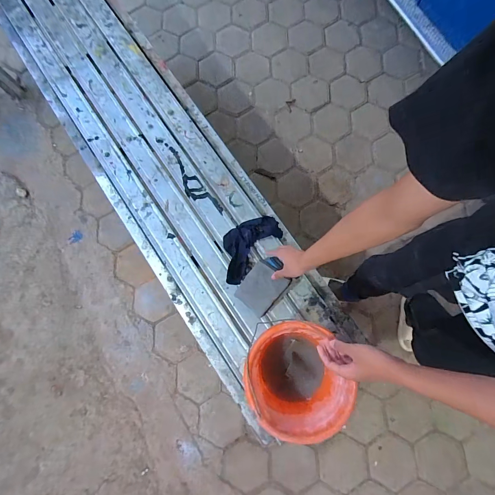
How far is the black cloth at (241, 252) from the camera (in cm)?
82.3
